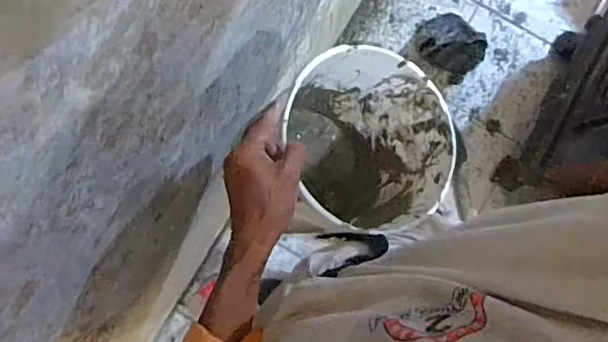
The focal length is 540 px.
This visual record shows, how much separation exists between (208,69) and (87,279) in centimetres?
29.0

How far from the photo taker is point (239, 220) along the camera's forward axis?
54.6cm

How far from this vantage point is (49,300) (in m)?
0.578

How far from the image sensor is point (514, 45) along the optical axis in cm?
162.6

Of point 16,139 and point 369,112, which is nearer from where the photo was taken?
point 16,139

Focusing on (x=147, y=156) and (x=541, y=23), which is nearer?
(x=147, y=156)

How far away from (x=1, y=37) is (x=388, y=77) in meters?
0.519

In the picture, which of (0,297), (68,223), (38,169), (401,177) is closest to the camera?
(38,169)

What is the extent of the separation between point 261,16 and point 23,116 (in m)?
0.438

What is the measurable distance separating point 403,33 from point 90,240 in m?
1.267

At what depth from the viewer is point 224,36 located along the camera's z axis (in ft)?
2.089

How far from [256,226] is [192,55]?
19.4 cm

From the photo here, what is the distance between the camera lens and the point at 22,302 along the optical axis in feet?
1.694

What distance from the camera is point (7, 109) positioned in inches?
13.19

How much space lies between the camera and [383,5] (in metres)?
1.642

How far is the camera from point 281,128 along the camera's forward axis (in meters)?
0.596

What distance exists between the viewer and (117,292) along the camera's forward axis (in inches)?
32.36

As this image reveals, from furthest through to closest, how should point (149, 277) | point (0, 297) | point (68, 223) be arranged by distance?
point (149, 277) → point (68, 223) → point (0, 297)

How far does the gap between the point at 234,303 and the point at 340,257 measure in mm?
122

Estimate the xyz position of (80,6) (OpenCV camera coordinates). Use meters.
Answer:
(-0.143, -0.105, 0.348)

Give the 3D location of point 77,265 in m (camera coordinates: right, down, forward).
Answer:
(-0.251, 0.105, 0.601)

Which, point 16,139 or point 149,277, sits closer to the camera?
point 16,139

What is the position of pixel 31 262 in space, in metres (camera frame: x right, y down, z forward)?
(-0.246, 0.082, 0.489)
